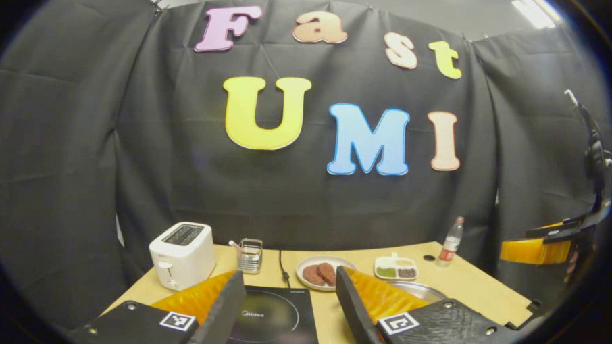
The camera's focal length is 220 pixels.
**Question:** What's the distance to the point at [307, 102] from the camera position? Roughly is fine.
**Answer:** 83 centimetres

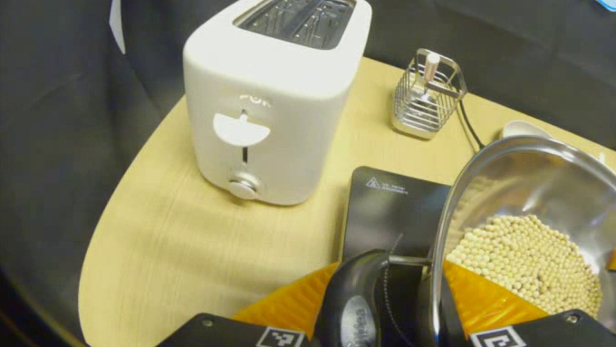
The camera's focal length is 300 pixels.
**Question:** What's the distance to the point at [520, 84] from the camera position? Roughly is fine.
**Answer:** 50 centimetres

